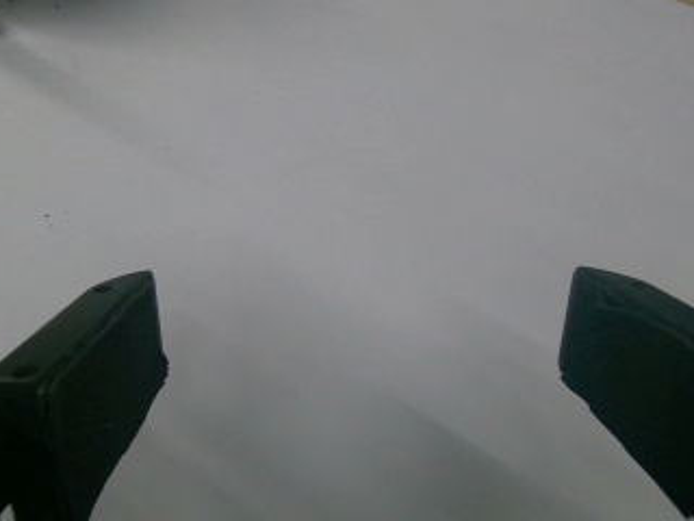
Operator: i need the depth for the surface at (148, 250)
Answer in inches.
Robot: Approx. 5.4 in.
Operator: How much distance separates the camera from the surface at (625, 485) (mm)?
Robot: Approx. 126 mm.
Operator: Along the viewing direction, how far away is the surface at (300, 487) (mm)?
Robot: Approx. 108 mm.
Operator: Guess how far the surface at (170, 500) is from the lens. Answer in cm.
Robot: Approx. 10.1 cm.
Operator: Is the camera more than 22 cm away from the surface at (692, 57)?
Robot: Yes.
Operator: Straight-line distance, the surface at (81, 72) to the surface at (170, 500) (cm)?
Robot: Approx. 16.3 cm.
